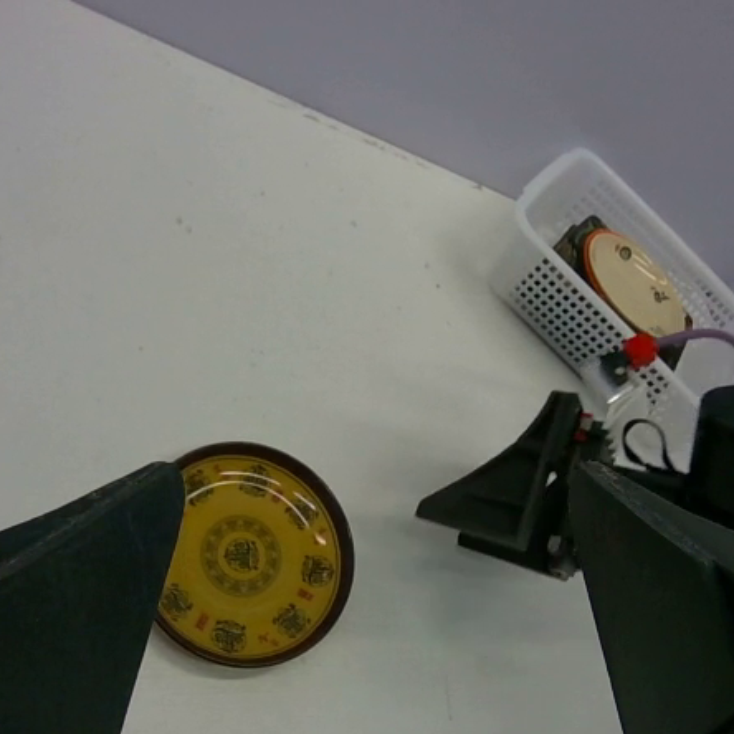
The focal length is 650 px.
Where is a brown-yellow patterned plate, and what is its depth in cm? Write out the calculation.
Location: (260, 574)
Opposite edges: (246, 666), (275, 449)
Apparent size = sqrt((275 - 246)^2 + (666 - 449)^2) = 219 px
True size: about 14.5 cm
Distance from the camera = focal length * true size / apparent size = 650 * 14.5 / 219 = 43.0 cm
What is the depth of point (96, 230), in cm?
48.6
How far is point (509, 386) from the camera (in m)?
0.65
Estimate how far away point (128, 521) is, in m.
0.12
